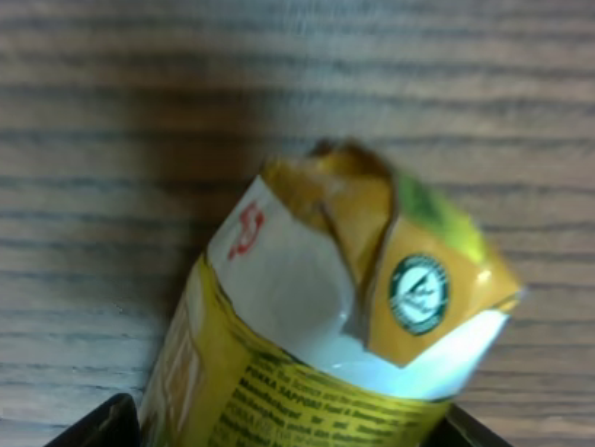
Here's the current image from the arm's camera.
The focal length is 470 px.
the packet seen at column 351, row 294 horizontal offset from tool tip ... 11 millimeters right
